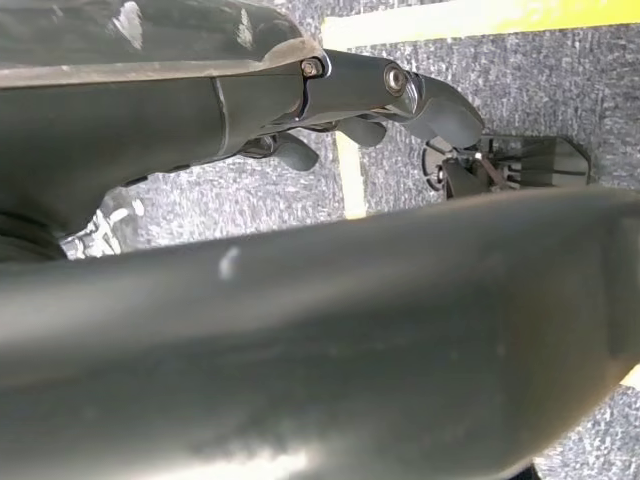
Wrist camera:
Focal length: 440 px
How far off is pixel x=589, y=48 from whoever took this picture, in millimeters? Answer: 466
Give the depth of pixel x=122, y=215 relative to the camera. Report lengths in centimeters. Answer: 138.4
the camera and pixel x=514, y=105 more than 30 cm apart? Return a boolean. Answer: True
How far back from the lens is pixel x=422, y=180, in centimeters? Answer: 68.3
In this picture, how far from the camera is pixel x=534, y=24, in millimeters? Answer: 491
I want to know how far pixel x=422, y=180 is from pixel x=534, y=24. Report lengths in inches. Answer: 10.5
